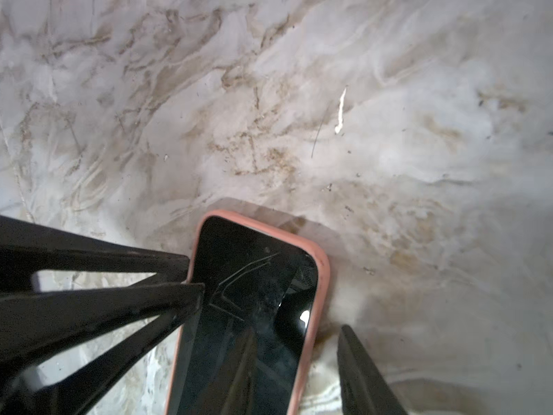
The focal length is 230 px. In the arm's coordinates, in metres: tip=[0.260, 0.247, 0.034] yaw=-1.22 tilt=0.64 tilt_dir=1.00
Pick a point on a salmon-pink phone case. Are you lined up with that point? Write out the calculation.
Salmon-pink phone case: pixel (323, 273)
Going straight down, the gripper lands at: (302, 330)
Offset right in the picture ≈ 0.010 m
Offset up in the picture ≈ 0.024 m
Picture right, in the arm's axes = (cos(yaw), sin(yaw)) = (cos(-1.22), sin(-1.22)) = (0.344, -0.939)
Picture up, in the arm's axes = (-sin(yaw), cos(yaw)) = (0.939, 0.344)
Move = offset right × picture right + offset up × picture up = 0.010 × (0.344, -0.939) + 0.024 × (0.939, 0.344) = (0.026, -0.001) m
Target = tip + move = (0.260, 0.247) + (0.026, -0.001) = (0.286, 0.246) m
Distance to move = √(0.026² + (-0.001)²) = 0.026 m
Lined up (within 0.02 m)? 0.026 ≥ 0.02, so no
